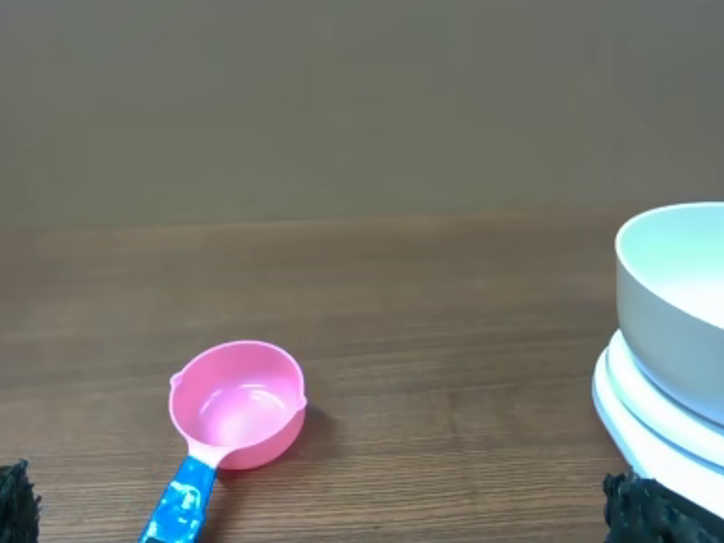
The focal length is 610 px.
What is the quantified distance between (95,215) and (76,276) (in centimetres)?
10.6

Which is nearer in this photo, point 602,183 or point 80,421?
point 80,421

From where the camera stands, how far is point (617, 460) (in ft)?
1.088

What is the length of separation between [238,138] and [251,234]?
0.092 metres

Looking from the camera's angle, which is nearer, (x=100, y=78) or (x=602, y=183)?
(x=100, y=78)

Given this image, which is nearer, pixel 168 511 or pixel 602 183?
pixel 168 511

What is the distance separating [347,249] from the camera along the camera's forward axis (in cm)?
56.1

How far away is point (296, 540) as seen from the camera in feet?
0.940

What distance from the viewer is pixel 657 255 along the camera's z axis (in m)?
0.363

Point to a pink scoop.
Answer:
(225, 442)

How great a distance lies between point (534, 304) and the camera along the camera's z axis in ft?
1.558

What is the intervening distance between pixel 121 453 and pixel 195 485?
0.250ft

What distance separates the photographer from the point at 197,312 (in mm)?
469

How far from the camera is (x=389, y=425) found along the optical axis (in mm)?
357

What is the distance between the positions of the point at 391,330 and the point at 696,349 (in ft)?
0.694

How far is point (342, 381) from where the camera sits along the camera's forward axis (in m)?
0.393

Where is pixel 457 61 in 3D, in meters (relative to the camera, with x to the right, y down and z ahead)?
(0.086, -0.192, 0.567)

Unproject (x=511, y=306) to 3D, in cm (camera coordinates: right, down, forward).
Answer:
(11.4, 2.7, 47.2)
